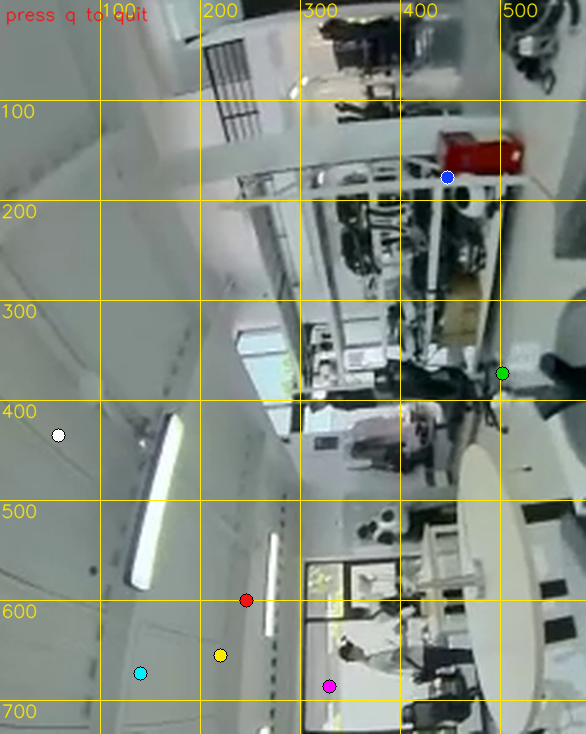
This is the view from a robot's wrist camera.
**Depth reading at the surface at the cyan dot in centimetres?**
225

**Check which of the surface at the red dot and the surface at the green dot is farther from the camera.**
surface at the red dot

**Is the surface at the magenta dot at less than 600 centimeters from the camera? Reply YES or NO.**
YES

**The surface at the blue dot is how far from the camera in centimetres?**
224

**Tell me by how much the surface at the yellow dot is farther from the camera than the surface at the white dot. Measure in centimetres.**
119

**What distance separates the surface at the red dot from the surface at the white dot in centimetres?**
266

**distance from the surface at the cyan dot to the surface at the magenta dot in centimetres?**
275

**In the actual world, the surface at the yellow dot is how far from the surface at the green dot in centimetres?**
372

